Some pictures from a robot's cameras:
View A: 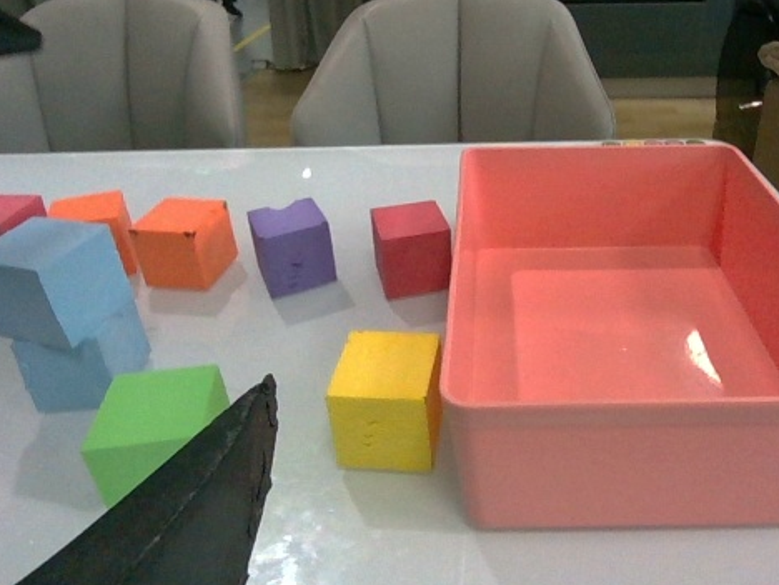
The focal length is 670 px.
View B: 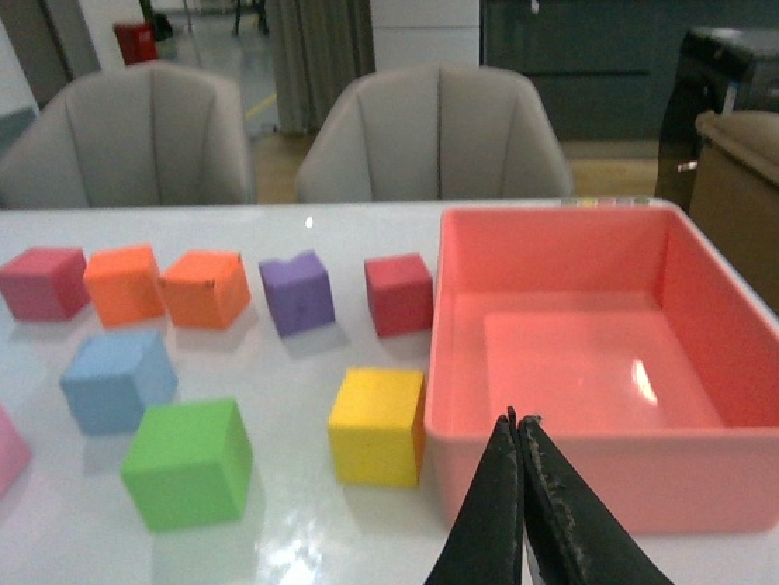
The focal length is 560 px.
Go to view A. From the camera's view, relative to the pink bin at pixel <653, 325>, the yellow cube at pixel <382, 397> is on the left.
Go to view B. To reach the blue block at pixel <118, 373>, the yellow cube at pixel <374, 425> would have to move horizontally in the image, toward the left.
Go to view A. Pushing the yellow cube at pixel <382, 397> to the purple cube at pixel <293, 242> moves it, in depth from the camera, farther
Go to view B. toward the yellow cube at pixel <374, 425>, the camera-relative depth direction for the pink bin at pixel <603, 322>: closer
